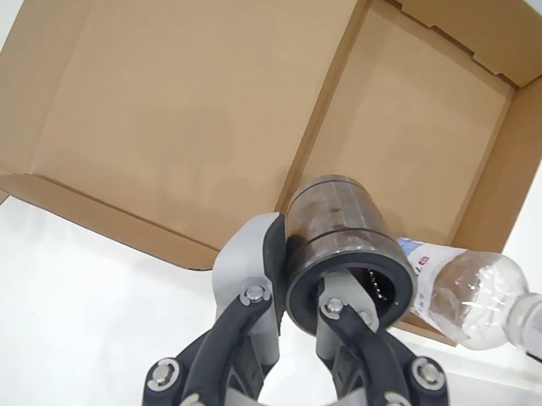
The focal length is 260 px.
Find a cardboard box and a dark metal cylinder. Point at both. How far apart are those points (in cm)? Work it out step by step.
Cardboard box: pixel (162, 97), depth: about 19.7 cm
Dark metal cylinder: pixel (334, 225), depth: about 11.5 cm
Difference in the image plane: about 16.2 cm
Depth difference = 19.7 - 11.5 = 8.2 cm
Total distance = sqrt(difference in the image plane^2 + depth difference^2) = sqrt(16.2^2 + 8.2^2) = 18.2 cm
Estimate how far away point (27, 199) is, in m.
0.157
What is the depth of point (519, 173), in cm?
25.4
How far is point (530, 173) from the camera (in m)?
0.242
